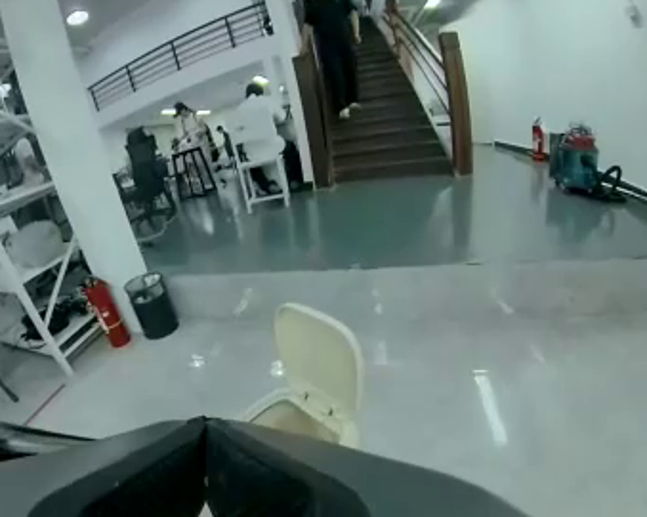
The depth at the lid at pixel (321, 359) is fifty centimetres.
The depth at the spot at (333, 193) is two hundred sixty-six centimetres.
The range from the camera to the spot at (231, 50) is five hundred fifty-six centimetres.
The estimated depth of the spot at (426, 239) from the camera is one hundred fifty-four centimetres.
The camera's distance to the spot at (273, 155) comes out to two hundred forty-one centimetres.
